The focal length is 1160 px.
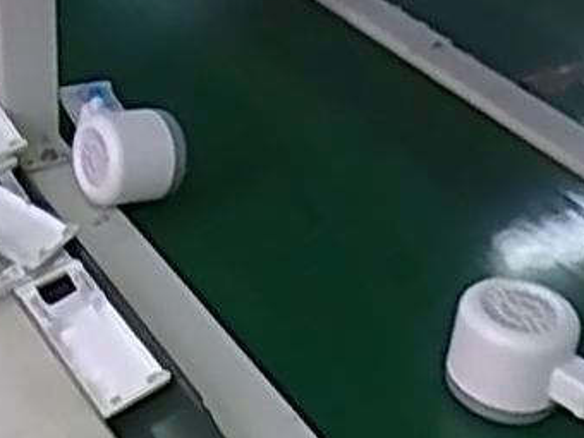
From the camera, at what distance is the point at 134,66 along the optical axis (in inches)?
63.08

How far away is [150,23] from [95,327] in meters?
1.04

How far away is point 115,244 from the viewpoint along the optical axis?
27.66 inches

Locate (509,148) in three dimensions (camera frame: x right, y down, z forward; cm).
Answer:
(20.3, -6.8, 114.4)

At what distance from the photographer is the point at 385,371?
49.48 inches

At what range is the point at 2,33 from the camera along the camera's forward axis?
744mm

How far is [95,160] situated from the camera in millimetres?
712

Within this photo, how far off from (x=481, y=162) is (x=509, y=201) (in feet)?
0.15

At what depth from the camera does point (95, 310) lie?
63.1 cm

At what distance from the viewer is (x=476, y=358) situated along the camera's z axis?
0.62 meters

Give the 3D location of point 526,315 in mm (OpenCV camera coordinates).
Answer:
(116, 48, 613)

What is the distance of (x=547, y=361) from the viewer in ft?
1.99

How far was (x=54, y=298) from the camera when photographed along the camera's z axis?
63.7 centimetres

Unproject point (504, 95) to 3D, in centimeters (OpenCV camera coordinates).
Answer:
(16.7, -10.0, 96.1)
